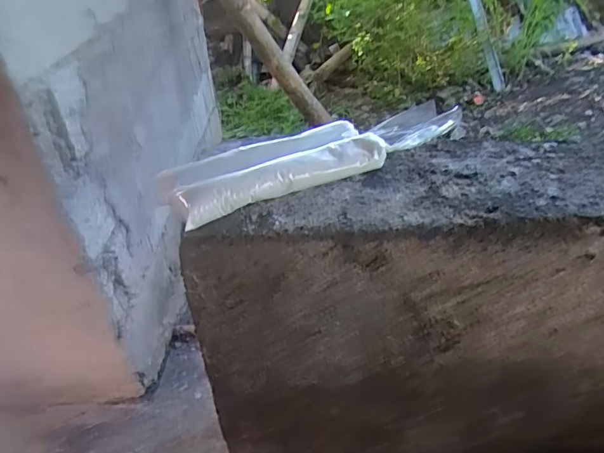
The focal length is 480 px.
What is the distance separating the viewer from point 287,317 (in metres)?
0.317

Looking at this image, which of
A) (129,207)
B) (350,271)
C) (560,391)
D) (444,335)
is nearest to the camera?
(350,271)

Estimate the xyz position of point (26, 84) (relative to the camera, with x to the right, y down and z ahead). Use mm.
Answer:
(-571, -294, 992)

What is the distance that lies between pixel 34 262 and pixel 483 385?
113.0cm

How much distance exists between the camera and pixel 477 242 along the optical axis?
0.944 feet

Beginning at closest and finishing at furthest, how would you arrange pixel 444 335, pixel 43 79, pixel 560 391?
1. pixel 444 335
2. pixel 560 391
3. pixel 43 79

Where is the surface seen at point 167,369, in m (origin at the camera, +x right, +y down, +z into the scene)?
(-0.471, 0.503, 1.678)

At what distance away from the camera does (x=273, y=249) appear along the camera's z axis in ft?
0.930

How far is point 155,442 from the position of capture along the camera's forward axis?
4.754ft

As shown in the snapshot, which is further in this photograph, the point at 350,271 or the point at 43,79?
the point at 43,79

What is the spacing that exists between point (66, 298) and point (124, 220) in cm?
27.0

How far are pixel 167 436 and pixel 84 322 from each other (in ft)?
1.482

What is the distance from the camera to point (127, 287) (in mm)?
1417

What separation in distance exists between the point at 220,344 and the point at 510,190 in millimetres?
223

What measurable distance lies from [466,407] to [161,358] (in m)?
1.421

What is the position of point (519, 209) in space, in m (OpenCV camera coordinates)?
(0.134, -0.011, 0.293)

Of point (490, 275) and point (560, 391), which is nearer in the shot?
point (490, 275)

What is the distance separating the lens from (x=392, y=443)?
43.2cm

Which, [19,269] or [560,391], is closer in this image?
[560,391]

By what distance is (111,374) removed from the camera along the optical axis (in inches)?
57.25

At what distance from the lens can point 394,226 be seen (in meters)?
0.280

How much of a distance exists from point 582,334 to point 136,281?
4.366 ft

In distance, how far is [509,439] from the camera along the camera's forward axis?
0.441m
